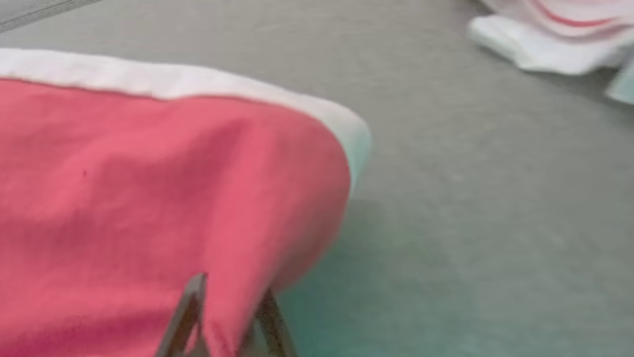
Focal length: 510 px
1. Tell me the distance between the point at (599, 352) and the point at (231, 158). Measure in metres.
0.095 metres.
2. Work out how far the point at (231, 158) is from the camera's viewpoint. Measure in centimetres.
11.0 centimetres.
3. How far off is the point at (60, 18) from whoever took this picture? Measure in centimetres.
32.1 centimetres.
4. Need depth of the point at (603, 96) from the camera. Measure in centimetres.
18.7 centimetres.
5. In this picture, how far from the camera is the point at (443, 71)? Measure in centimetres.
20.8 centimetres.
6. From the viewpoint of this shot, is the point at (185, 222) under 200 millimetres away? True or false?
True.
